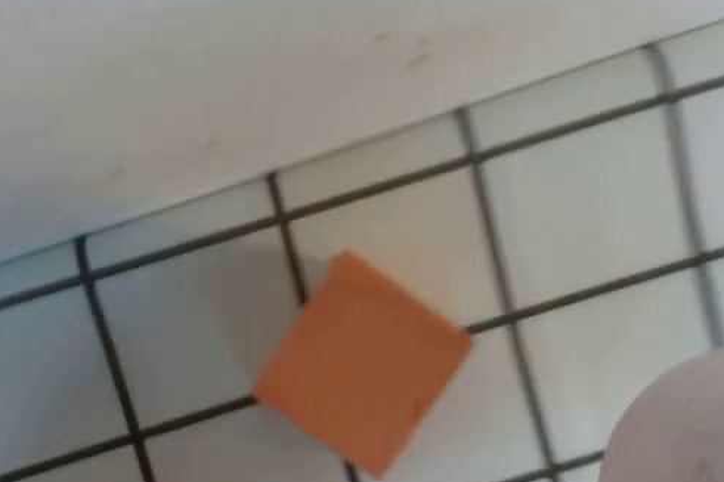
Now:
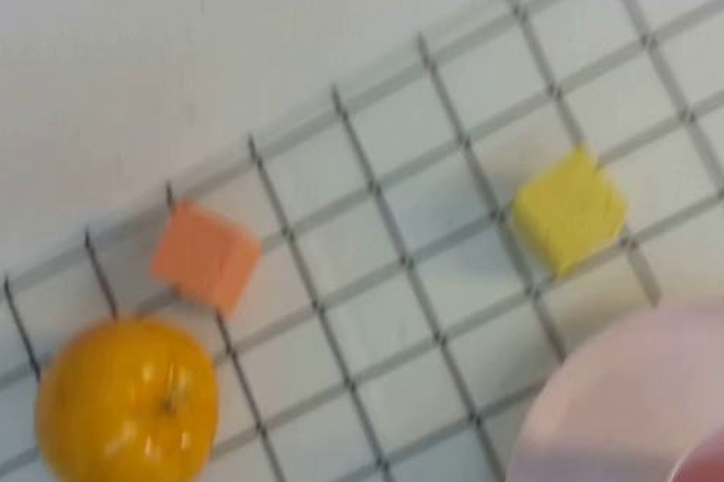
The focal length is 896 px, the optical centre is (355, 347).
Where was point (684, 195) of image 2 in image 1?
out of view
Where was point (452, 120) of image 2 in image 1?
out of view
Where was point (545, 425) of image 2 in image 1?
out of view
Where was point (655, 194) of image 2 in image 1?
out of view
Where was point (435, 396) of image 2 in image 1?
out of view
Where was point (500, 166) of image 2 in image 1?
out of view
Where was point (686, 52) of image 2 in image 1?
out of view
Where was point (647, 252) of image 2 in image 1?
out of view
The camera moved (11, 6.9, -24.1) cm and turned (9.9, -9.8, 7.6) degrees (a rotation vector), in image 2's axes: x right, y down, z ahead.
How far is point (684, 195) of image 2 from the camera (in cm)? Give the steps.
In image 1: out of view, so can't triangulate
Depth by eye ≈ 43.3 cm
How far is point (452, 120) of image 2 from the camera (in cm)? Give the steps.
In image 1: out of view, so can't triangulate
Depth by eye ≈ 46.5 cm
